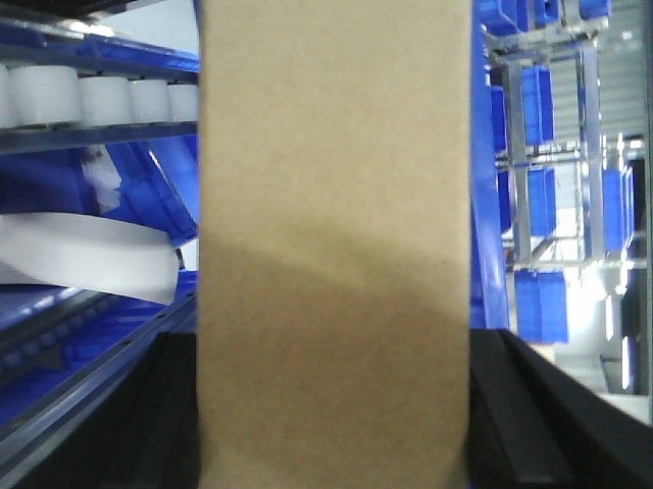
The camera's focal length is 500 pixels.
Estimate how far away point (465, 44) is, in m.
0.091
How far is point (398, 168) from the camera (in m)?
0.091
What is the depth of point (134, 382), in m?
0.093
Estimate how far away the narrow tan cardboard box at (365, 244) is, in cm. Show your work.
Real size ≈ 4.9 cm
Edge pixels: (201, 244), (467, 244)
Apparent size = 467 − 201 = 266 px
Depth = focal length × real size / apparent size = 500 × 4.9 / 266 = 9.2 cm
